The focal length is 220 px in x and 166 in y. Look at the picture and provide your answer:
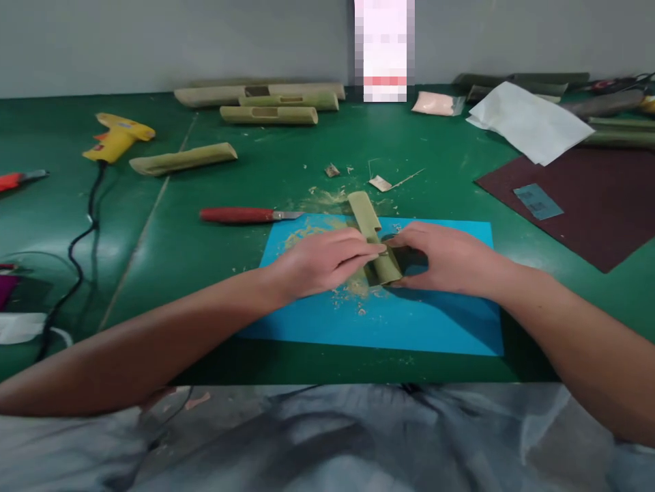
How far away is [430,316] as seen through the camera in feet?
0.753

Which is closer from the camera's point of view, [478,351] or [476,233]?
[478,351]

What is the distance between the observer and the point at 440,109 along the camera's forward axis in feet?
1.078

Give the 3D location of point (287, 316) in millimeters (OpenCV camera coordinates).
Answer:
(-42, 109, 272)

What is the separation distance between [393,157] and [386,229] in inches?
6.29

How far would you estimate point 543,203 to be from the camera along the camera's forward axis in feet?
0.780

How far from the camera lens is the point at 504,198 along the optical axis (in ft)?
0.837

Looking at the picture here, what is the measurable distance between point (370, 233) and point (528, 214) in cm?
22.4

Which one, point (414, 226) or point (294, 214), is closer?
point (414, 226)

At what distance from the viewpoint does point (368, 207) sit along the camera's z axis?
0.280 meters

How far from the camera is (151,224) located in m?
0.381

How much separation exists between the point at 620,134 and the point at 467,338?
0.473 meters

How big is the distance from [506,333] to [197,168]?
0.534 metres

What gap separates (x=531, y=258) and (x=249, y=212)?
376mm

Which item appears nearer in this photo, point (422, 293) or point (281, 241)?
point (422, 293)

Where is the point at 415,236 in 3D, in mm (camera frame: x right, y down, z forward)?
(91, -13, 209)

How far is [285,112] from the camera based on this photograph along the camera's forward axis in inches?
14.75

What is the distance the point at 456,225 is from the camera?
256 millimetres

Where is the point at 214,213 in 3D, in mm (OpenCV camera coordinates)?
(-142, -58, 334)

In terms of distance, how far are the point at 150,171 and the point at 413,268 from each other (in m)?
0.425

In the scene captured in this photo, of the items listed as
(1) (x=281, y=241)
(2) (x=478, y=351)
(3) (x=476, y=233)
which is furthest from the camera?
(1) (x=281, y=241)

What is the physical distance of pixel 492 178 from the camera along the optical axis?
271 millimetres

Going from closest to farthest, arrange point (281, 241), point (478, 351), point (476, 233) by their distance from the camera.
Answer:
point (478, 351), point (476, 233), point (281, 241)
